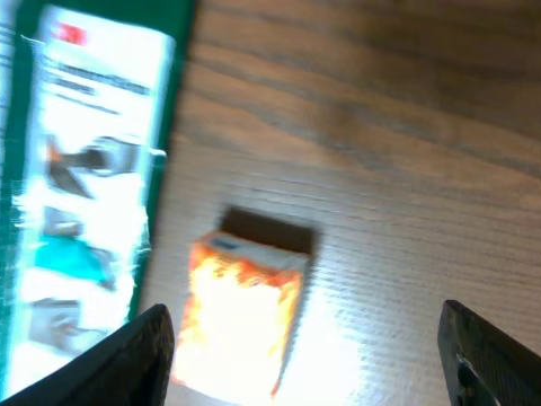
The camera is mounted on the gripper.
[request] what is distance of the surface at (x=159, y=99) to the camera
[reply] 17.4 cm
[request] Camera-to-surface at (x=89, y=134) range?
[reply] 18.3 cm
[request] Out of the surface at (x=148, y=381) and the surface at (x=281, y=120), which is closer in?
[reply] the surface at (x=148, y=381)
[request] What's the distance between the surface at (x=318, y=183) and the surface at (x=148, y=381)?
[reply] 12.0 cm
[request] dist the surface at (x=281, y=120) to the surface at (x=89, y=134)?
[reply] 9.3 cm
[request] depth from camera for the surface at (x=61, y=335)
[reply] 21.3 cm
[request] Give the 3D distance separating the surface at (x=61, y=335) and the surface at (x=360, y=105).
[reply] 20.3 cm
